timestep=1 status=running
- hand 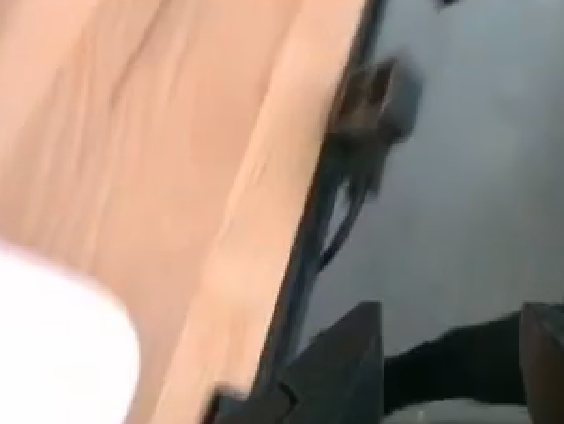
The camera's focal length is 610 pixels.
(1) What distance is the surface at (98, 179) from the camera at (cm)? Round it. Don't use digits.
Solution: Twenty-nine centimetres
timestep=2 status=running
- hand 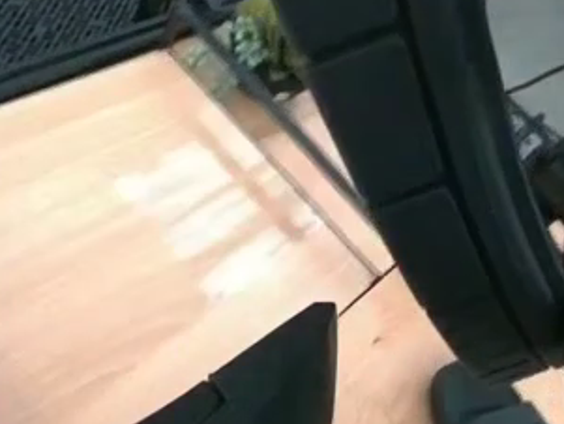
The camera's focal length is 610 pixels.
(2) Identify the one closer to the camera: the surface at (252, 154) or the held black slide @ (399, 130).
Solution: The held black slide @ (399, 130)
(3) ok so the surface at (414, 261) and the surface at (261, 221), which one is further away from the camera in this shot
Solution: The surface at (261, 221)
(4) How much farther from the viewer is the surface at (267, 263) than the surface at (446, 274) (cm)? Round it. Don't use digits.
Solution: Twenty-six centimetres
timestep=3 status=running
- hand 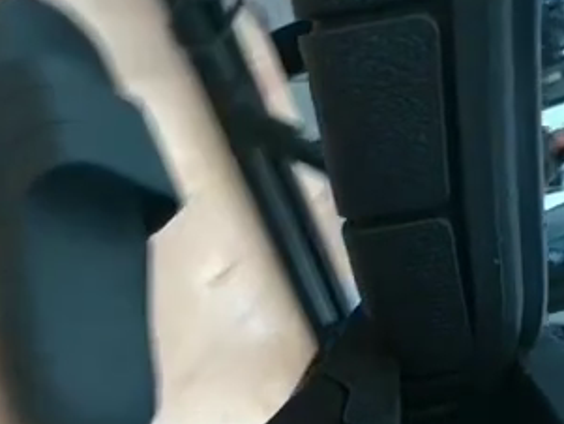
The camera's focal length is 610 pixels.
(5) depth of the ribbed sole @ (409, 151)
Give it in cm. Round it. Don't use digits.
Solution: Seven centimetres
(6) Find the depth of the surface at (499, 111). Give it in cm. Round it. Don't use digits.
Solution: Six centimetres
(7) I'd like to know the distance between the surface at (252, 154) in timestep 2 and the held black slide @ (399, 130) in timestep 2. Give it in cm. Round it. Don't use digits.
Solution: Thirty-one centimetres
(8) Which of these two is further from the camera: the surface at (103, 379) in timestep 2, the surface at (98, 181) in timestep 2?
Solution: The surface at (98, 181) in timestep 2
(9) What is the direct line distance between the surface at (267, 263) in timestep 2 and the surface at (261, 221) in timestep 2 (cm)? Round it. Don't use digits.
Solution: Three centimetres
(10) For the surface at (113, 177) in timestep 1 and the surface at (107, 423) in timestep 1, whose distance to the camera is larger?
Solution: The surface at (113, 177) in timestep 1
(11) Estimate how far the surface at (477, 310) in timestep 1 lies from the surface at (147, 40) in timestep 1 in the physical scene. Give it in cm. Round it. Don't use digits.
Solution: One hundred forty-five centimetres
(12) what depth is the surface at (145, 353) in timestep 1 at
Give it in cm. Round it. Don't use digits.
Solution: Twenty-eight centimetres
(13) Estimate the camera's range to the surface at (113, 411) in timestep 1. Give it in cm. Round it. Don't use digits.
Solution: Twenty-three centimetres
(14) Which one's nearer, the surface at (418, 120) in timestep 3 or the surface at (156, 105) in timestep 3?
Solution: The surface at (418, 120) in timestep 3
